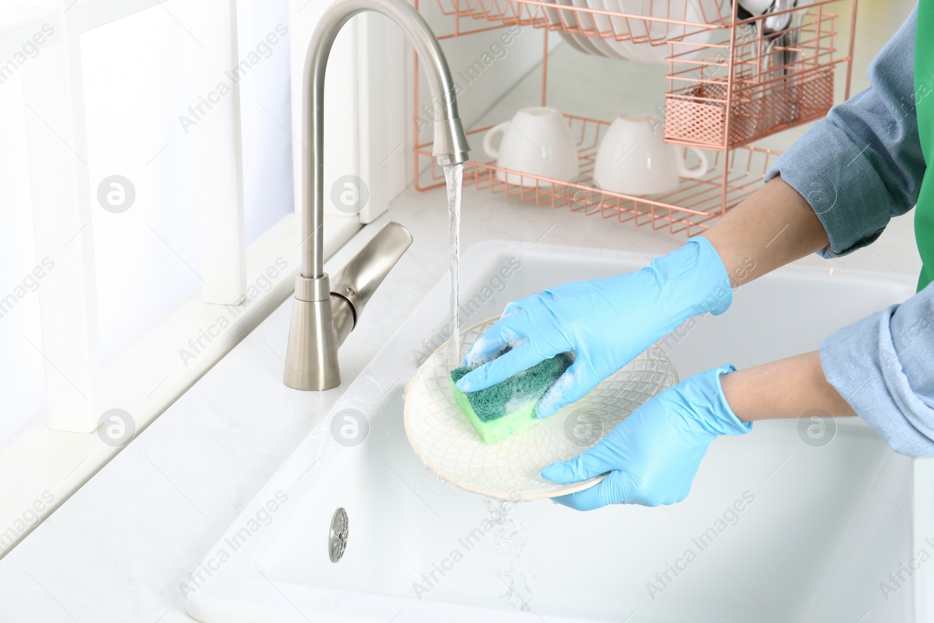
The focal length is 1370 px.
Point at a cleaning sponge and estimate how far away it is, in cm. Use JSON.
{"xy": [508, 399], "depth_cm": 95.8}
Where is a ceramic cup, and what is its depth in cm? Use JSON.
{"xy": [642, 158], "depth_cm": 134.5}
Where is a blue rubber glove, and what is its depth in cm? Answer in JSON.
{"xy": [600, 322], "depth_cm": 98.7}
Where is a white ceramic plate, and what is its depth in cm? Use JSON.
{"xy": [525, 446], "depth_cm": 98.1}
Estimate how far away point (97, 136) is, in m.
1.149
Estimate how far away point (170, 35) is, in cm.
122.5
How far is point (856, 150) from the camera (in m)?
1.022
